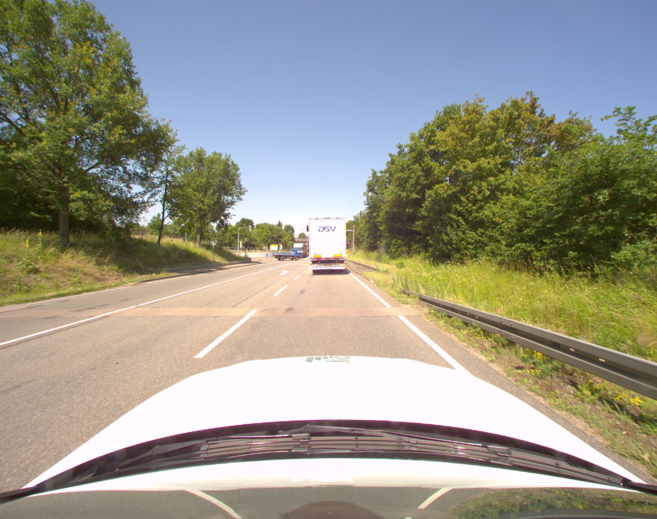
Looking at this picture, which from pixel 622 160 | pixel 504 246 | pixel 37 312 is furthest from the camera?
pixel 504 246

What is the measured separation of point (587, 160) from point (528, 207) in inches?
96.6

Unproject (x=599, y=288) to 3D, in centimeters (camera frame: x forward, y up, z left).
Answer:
(664, -67, -638)

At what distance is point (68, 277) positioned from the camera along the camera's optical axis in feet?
45.9

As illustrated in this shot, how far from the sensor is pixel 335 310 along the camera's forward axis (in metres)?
7.22

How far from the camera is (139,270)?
18721 millimetres

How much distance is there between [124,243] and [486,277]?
22297 millimetres

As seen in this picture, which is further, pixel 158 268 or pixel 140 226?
pixel 140 226

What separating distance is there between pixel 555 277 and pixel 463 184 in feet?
30.5

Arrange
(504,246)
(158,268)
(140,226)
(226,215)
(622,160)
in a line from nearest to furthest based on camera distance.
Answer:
(622,160) < (504,246) < (158,268) < (140,226) < (226,215)

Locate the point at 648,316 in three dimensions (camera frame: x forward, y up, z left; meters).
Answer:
(5.17, -1.02, -5.83)

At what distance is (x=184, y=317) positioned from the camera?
21.4ft

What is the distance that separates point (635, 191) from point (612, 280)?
222 centimetres

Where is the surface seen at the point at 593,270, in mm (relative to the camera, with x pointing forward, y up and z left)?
(7305, -281, -6877)

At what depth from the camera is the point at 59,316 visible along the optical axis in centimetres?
667

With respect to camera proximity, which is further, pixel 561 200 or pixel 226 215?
pixel 226 215

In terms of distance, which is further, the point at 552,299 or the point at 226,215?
the point at 226,215

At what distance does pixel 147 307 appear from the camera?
769cm

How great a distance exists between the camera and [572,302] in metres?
6.18

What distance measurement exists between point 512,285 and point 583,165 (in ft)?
12.3

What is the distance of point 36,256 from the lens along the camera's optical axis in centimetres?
1393

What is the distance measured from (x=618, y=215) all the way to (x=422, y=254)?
1305cm

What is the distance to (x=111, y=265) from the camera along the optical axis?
696 inches
